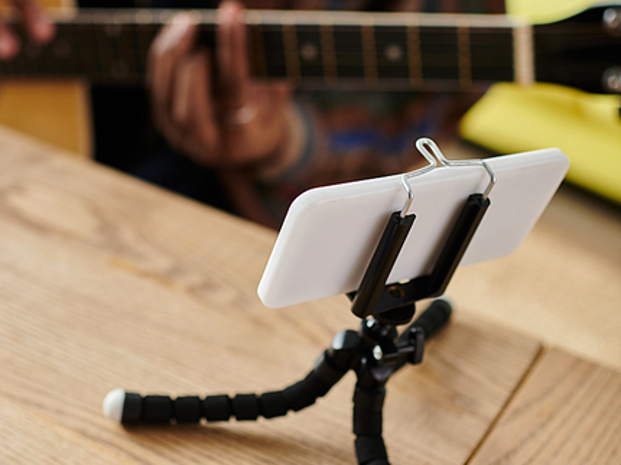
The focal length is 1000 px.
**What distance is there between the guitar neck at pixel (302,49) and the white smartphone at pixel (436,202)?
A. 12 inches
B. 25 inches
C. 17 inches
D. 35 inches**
C. 17 inches

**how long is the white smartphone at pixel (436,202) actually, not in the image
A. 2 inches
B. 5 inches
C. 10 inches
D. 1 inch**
B. 5 inches

